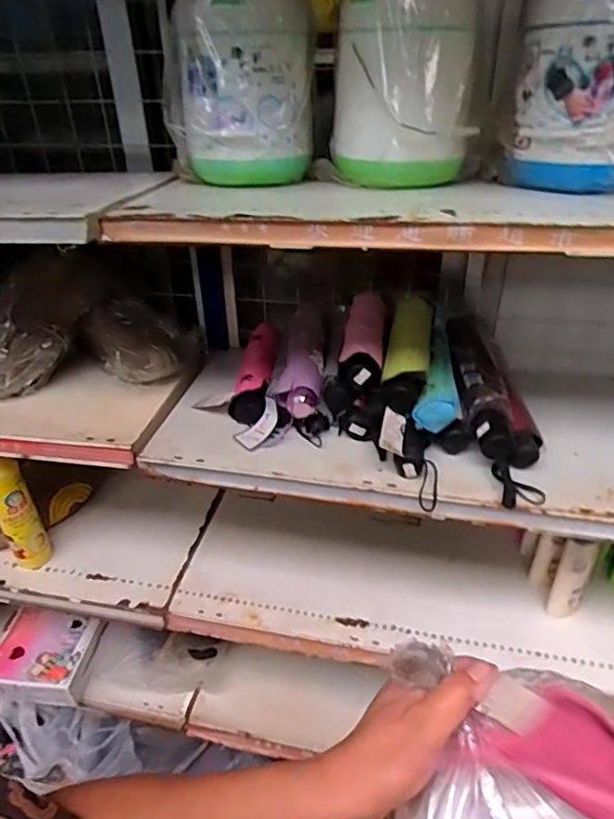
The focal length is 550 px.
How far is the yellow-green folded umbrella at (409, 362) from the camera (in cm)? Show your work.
Endpoints: (418, 295), (396, 413)
Actual size ≈ 17.0 cm
Apparent size = sqrt((418 - 396)^2 + (413 - 295)^2) = 120 px
Depth = focal length * actual size / apparent size = 550 * 17.0 / 120 = 77.9 cm
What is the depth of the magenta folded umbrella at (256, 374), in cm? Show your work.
Endpoints: (269, 323), (241, 424)
Actual size ≈ 16.4 cm
Apparent size = sqrt((269 - 241)^2 + (424 - 323)^2) = 105 px
Depth = focal length * actual size / apparent size = 550 * 16.4 / 105 = 85.9 cm
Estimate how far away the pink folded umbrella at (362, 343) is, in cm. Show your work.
Endpoints: (372, 291), (356, 395)
Actual size ≈ 15.4 cm
Apparent size = sqrt((372 - 356)^2 + (395 - 291)^2) = 105 px
Depth = focal length * actual size / apparent size = 550 * 15.4 / 105 = 80.7 cm
